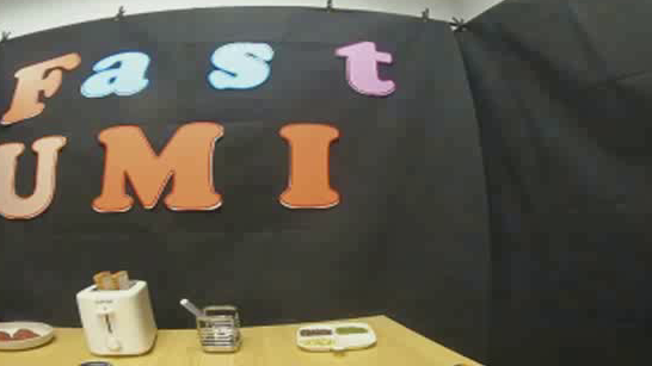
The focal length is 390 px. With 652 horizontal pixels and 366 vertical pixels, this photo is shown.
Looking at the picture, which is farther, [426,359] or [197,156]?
[197,156]

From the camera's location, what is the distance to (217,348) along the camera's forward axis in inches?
29.21

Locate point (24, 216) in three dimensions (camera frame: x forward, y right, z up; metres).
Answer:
(0.859, -0.883, -0.073)

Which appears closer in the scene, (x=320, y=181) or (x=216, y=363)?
(x=216, y=363)

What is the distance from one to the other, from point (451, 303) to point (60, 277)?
1.192 metres

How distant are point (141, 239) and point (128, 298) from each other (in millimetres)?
261

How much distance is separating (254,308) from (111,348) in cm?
42.4

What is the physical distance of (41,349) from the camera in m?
0.634

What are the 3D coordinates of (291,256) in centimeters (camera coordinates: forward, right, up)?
(102.8, -9.4, -22.9)

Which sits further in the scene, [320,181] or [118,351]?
[320,181]

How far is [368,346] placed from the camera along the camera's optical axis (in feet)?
2.580

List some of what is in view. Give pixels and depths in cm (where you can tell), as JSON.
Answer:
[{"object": "wire holder", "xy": [220, 328]}, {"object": "white toaster", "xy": [115, 316], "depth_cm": 67.2}, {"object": "divided tray", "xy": [337, 339], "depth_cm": 81.2}]

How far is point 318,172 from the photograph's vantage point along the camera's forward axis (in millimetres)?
1088

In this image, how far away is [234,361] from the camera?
685 millimetres

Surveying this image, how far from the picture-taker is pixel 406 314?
3.541 ft

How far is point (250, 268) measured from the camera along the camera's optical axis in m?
0.994

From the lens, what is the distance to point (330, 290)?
40.80 inches

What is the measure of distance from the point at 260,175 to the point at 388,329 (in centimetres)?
58.8
